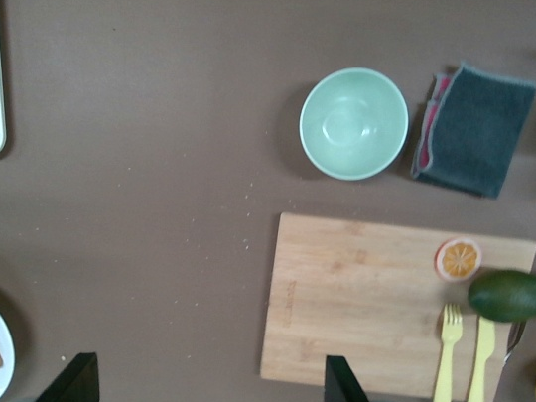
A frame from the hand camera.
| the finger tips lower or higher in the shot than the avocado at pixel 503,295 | lower |
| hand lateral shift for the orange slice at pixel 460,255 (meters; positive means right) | 0.294 |
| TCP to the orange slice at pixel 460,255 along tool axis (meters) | 0.322 |
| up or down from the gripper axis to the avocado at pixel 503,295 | down |
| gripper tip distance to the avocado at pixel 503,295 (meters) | 0.425 |
